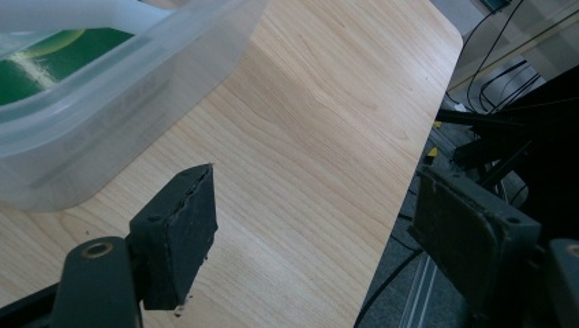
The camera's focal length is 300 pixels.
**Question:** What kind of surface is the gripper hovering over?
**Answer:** It is over a light tabletop with a wood-grain pattern.

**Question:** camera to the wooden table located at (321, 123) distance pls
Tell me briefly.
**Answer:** That's 24.7 cm.

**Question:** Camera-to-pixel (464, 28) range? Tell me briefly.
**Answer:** 179.3 cm from the camera.

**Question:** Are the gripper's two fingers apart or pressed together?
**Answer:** The two fingers are wide apart.

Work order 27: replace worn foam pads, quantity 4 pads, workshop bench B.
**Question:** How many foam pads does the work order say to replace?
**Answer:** The work order calls for 4 foam pads.

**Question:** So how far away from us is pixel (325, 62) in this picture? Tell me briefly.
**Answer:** 27.4 cm.

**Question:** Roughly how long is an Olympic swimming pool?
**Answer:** 50 metres

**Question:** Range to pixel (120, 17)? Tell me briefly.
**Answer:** Around 20.2 cm.

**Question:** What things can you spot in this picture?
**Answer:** A plastic tub with green and white items, a table, black gripper fingers, cables

